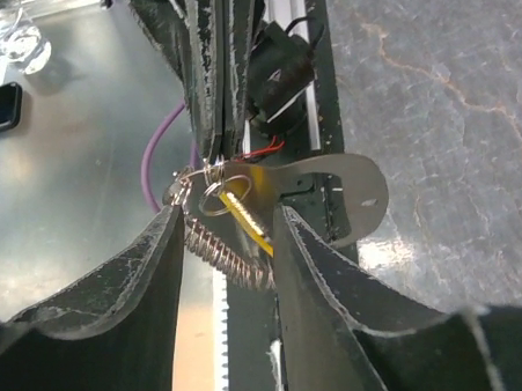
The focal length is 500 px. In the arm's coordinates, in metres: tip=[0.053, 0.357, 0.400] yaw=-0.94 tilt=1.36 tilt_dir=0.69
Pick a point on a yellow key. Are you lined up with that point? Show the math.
Yellow key: at (245, 221)
Spot straight below the gripper: (227, 217)
Gap right in the image ≈ 0.005 m
Gap up in the image ≈ 0.000 m
Image right, in the arm's axes = (cos(yaw), sin(yaw)) = (cos(-0.94), sin(-0.94)) = (0.590, -0.808)
Image up, in the arm's axes = (-sin(yaw), cos(yaw)) = (0.808, 0.590)
Move = gap right × image right + gap up × image up = 0.005 × (0.590, -0.808) + 0.000 × (0.808, 0.590) = (0.003, -0.004) m
New position = tip + move = (0.053, 0.357) + (0.003, -0.004) = (0.056, 0.353) m
Distance to move = √(0.003² + (-0.004)²) = 0.005 m
Lined up (within 0.02 m)? 0.005 < 0.02, so yes
